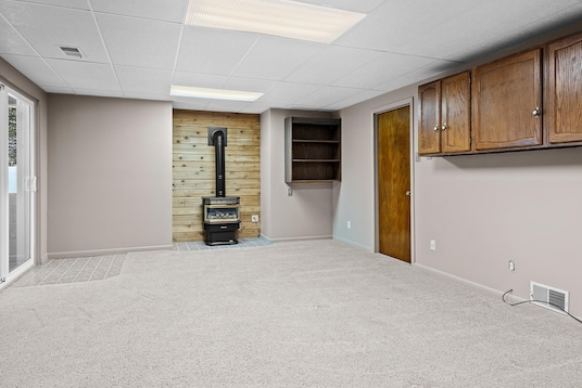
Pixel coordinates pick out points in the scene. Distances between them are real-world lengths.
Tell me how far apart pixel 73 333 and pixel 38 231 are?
2.88m

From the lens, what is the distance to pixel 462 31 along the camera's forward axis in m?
3.14

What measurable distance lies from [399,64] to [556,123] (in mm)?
1629

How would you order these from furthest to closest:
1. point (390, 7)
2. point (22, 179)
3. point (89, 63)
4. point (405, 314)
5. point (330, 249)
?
point (330, 249), point (22, 179), point (89, 63), point (405, 314), point (390, 7)

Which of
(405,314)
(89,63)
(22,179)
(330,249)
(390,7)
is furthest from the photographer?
(330,249)

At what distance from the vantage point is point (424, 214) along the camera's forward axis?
15.6 ft

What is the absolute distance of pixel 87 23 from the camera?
284cm

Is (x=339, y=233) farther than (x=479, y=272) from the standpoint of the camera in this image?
Yes

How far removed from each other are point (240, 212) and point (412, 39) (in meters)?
4.59

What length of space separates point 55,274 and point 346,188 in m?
4.45

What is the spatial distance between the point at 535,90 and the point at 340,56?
1705 millimetres

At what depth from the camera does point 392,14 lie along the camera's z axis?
2777 millimetres

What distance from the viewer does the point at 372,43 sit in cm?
337

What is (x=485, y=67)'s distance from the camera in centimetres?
344

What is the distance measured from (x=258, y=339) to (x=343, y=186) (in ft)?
13.9

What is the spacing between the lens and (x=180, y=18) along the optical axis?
281cm

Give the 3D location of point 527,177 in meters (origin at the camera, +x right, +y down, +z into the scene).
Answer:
(2.13, -0.15, 3.47)

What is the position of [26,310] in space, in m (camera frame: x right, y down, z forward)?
(-2.31, 1.02, 3.23)

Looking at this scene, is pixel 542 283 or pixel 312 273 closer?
pixel 542 283

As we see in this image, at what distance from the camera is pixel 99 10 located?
103 inches

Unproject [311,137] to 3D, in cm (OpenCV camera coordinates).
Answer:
(36, -105, 687)

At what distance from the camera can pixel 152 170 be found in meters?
5.81

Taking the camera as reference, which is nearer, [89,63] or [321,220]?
[89,63]
